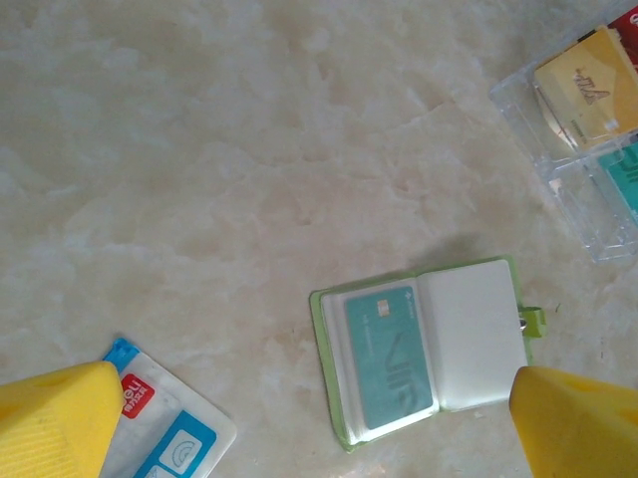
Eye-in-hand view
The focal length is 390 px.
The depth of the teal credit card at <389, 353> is 26.3 centimetres.
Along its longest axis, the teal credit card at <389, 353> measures 8.5 centimetres.
